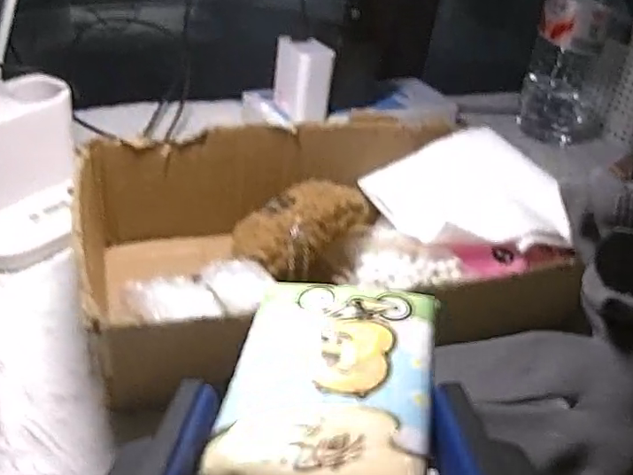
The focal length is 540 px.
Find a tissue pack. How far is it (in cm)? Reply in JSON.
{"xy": [331, 399], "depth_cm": 11.0}
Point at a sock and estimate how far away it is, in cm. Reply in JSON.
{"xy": [552, 399], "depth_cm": 13.2}
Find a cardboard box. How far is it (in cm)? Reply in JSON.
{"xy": [145, 346], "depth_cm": 18.2}
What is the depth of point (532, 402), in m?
0.13
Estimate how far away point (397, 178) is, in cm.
32.0
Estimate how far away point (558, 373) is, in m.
0.13
